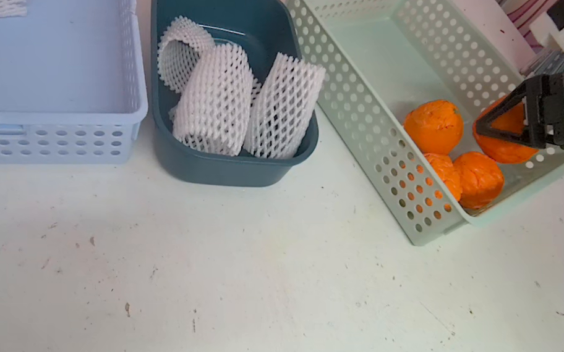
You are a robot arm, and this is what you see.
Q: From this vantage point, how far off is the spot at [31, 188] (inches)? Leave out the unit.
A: 13.3
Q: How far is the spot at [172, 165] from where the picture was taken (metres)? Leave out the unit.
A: 0.376
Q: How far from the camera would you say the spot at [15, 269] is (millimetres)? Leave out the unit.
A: 302
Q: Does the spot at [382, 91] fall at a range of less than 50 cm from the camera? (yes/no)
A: No
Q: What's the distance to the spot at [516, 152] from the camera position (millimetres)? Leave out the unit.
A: 516
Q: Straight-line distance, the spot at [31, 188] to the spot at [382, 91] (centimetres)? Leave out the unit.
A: 45.3
